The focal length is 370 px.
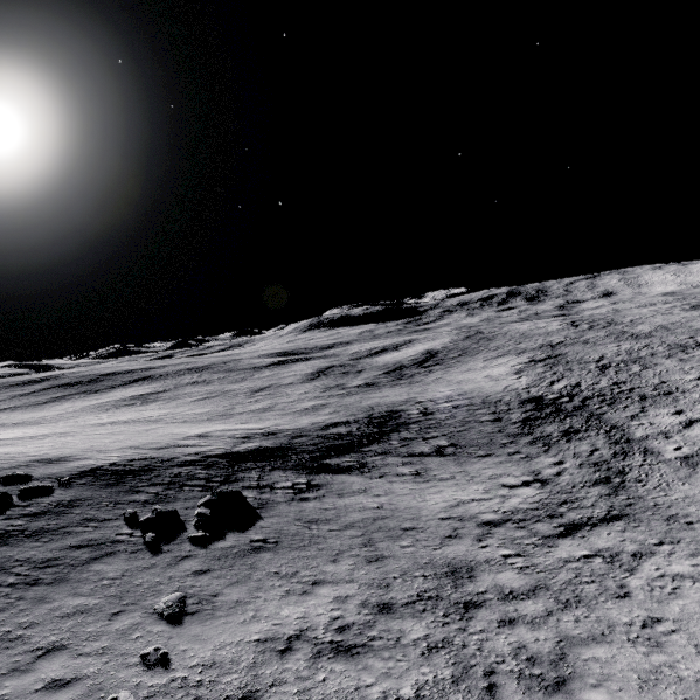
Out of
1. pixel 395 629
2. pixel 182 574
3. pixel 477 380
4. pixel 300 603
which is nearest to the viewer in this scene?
pixel 395 629

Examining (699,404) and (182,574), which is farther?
(699,404)

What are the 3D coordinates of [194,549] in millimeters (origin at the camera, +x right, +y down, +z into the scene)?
(-5004, 6467, 12205)

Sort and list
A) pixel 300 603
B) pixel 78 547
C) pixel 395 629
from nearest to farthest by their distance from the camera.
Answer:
pixel 395 629
pixel 300 603
pixel 78 547

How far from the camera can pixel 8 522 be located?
12926mm

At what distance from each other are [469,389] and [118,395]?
2318 inches

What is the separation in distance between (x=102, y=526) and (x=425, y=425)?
874 inches

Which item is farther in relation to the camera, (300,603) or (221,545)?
(221,545)

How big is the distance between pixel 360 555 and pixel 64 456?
17.9 m

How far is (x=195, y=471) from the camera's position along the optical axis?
64.7 ft

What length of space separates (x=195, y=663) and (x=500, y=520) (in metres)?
12.0

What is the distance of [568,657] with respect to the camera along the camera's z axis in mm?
8164

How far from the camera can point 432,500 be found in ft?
57.2

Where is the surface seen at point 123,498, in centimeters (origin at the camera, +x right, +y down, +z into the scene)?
(-945, 622, 1575)

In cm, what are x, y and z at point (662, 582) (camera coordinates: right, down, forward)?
(909, 680, 1102)

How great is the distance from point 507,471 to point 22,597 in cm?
2035

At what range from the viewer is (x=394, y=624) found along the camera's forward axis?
918cm

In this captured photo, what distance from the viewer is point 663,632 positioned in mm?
9052

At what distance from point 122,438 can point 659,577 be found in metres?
29.2

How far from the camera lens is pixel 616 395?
31.7 meters

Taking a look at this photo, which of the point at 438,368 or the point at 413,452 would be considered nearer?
the point at 413,452

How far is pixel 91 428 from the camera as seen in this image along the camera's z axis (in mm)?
33957

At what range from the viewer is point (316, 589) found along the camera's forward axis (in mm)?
10536
